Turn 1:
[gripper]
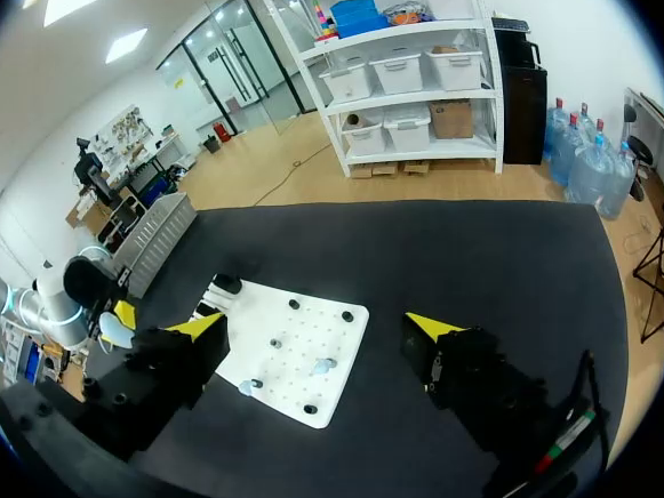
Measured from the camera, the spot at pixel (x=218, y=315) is 0.1 m away.
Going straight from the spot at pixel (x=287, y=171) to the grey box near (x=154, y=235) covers 1.9 m.
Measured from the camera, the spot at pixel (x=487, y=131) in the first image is 1.3 m away.
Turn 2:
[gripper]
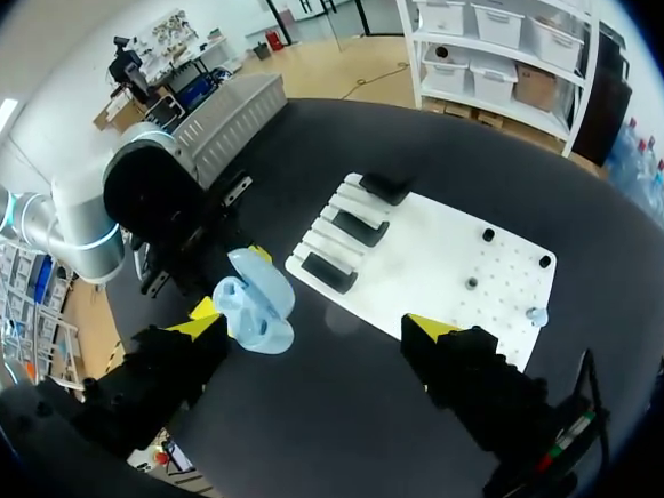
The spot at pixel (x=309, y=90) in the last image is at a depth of 2.0 m.
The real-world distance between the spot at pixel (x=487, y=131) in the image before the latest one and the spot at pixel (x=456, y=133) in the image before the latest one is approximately 0.3 m.
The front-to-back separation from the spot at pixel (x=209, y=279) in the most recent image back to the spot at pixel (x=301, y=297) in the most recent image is 0.1 m.
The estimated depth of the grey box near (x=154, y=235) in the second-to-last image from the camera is 0.5 m.
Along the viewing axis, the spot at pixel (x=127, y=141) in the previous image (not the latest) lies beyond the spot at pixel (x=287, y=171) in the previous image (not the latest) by 0.5 m.
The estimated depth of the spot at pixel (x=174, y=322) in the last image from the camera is 0.3 m.
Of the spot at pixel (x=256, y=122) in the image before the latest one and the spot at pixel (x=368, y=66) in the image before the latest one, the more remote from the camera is the spot at pixel (x=256, y=122) in the image before the latest one.
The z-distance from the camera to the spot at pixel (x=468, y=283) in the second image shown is 0.2 m.
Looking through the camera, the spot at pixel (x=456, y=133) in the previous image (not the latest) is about 1.3 m away.
